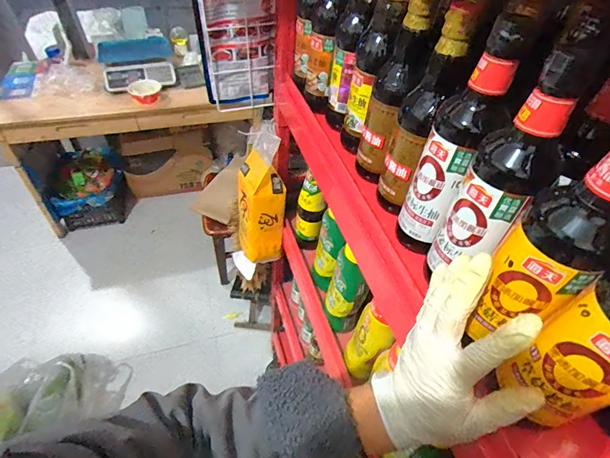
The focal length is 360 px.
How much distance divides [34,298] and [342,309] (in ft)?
6.095

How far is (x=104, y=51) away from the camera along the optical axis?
1.714 m

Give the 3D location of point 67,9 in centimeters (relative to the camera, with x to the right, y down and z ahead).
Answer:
(-123.3, -113.6, 181.2)

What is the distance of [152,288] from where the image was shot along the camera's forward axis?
2005 millimetres

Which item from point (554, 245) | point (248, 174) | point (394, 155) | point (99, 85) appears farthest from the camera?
point (99, 85)

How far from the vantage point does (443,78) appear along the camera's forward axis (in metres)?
0.378

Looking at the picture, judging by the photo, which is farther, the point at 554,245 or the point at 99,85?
the point at 99,85

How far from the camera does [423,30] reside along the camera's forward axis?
1.299 feet

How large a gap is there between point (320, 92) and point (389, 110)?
20.9 cm

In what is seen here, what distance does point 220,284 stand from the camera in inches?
74.04

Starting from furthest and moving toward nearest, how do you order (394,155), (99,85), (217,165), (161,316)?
1. (217,165)
2. (161,316)
3. (99,85)
4. (394,155)

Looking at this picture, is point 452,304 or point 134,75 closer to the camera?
point 452,304

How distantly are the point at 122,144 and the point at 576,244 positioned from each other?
2.237 metres

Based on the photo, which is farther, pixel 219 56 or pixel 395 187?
pixel 219 56

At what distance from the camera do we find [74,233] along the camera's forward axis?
2091 millimetres

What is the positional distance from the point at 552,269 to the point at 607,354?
0.189 ft

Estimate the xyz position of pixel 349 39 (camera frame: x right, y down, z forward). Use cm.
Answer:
(6.2, -26.9, 51.5)

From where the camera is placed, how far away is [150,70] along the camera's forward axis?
1.711 m

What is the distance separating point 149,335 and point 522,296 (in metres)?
1.833

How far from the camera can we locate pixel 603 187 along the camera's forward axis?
22.2 centimetres

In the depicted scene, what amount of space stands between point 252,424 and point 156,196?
2.095 m

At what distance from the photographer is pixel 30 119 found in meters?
1.521

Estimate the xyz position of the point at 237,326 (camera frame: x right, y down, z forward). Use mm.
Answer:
(-332, 480, 1758)
